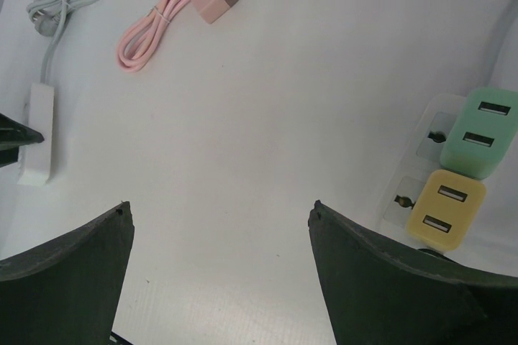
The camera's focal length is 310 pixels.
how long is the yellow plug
4.0 centimeters.

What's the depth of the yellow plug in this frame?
16.2 centimeters.

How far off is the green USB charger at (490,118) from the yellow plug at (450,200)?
4.8 centimeters.

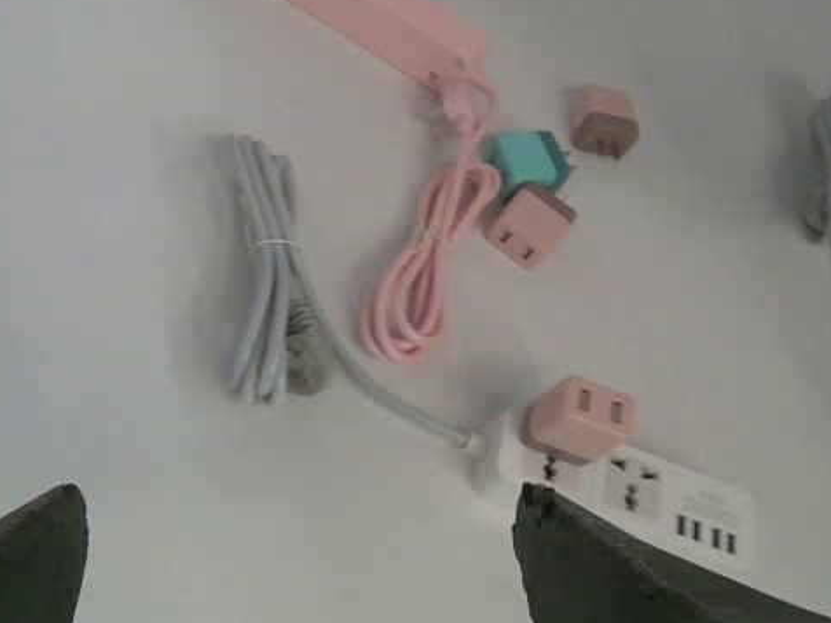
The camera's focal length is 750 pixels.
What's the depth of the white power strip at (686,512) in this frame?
41.3 centimeters.

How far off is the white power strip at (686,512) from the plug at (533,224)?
20.0 centimeters.

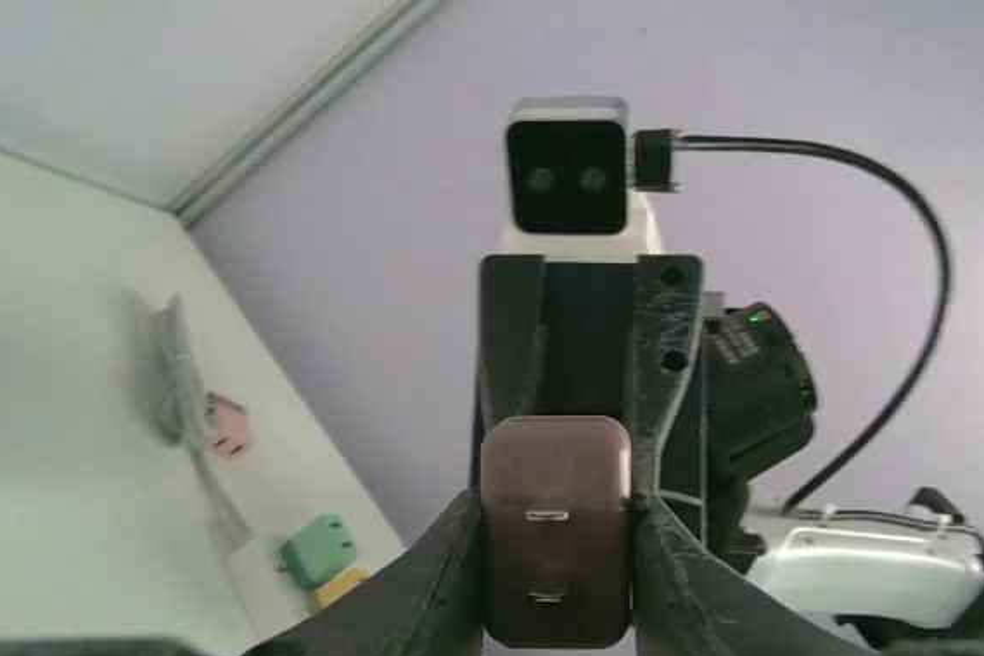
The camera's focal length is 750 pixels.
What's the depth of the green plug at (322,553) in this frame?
55.4 centimeters.

